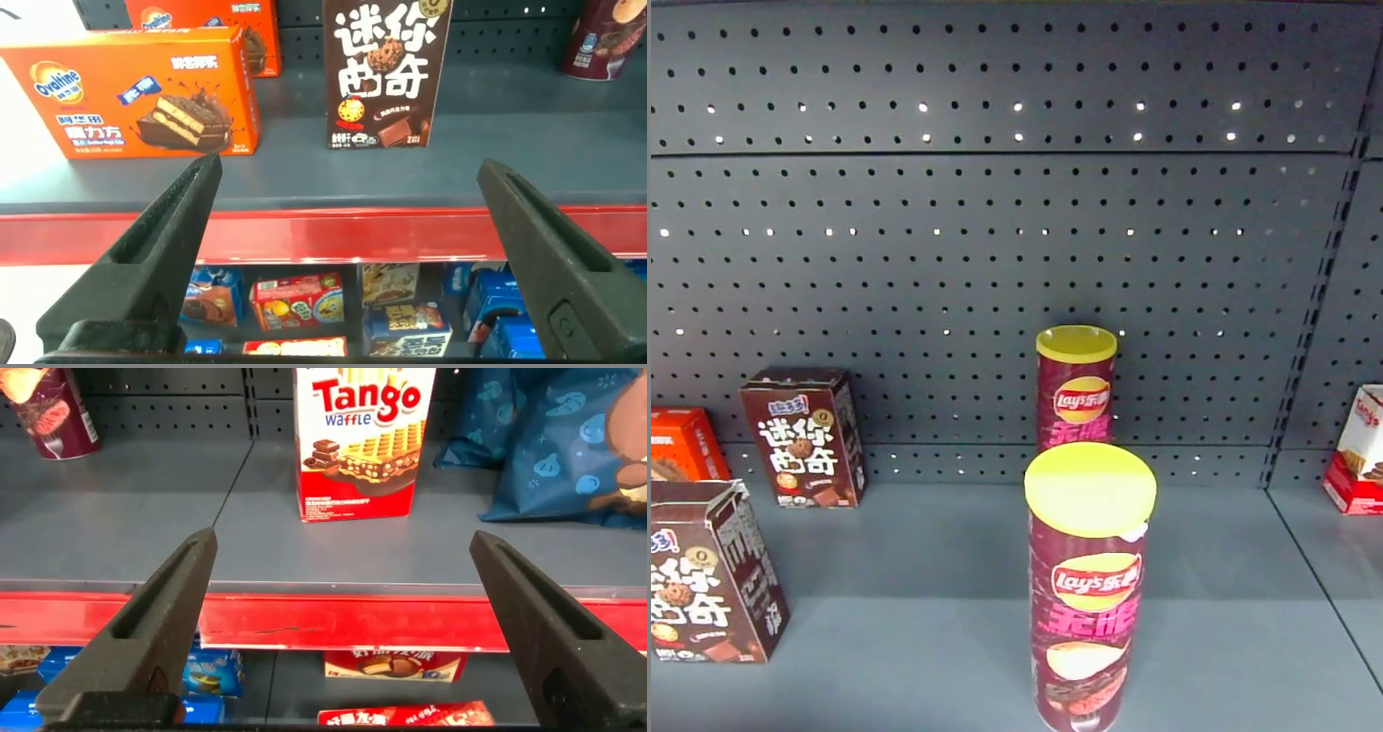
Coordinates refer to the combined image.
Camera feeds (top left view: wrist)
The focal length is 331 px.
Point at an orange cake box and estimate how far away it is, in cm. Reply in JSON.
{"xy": [152, 97], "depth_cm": 27.1}
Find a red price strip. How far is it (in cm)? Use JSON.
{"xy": [334, 233], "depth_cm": 24.9}
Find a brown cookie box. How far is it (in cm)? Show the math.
Location: (390, 72)
Endpoints: (326, 74), (440, 74)
Size in pixels = 440 − 326 = 114 px
True size ≈ 8.7 cm
Distance from the camera = focal length × true size ÷ size in pixels = 331 × 8.7 ÷ 114 = 25.3 cm
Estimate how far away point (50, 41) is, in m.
0.252
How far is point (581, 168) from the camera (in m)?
0.268
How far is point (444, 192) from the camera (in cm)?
24.9
